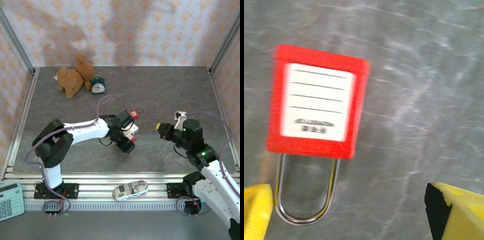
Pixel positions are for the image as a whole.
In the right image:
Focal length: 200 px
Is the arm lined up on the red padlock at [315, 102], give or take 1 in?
No.
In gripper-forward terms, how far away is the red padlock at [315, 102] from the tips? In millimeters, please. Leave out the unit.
8
